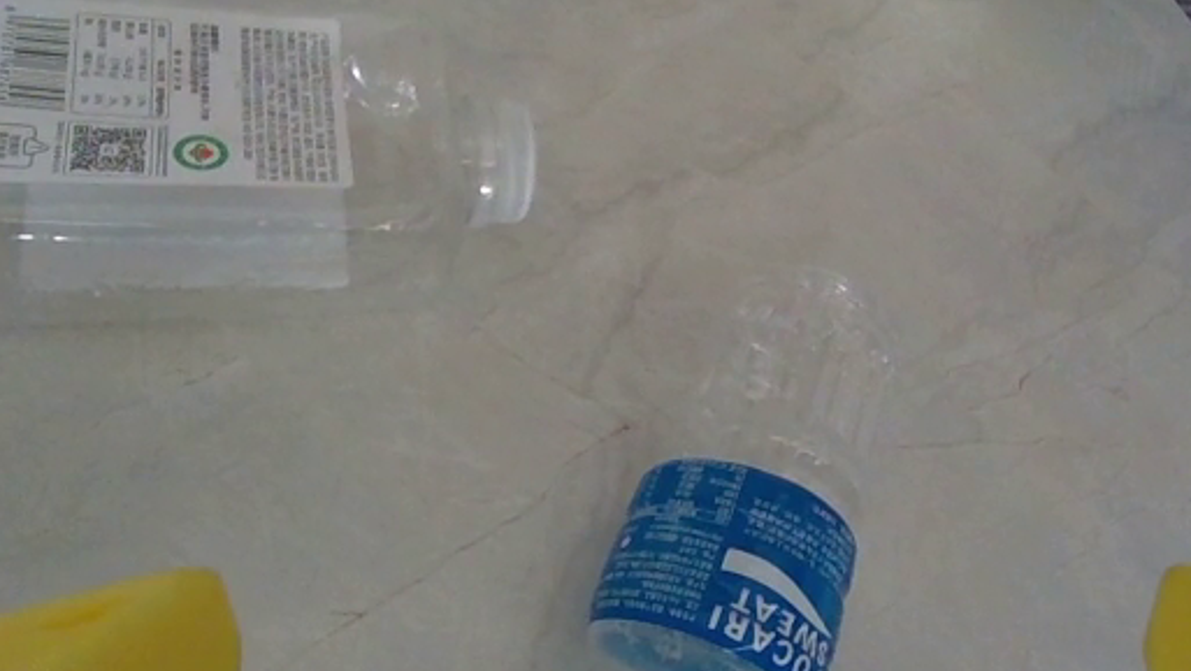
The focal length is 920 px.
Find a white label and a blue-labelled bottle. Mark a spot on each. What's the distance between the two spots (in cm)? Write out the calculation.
White label: pixel (100, 94), depth ≈ 23.1 cm
Blue-labelled bottle: pixel (720, 600), depth ≈ 21.3 cm
Gap across the image ≈ 19.9 cm
Depth gap = 23.1 − 21.3 = 1.8 cm
Straight-line distance = √(gap across the image² + depth gap²) = √(19.9² + 1.8²) = 20.0 cm
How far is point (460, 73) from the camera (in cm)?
34.0
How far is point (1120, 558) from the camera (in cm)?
34.2
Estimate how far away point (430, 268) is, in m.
0.30
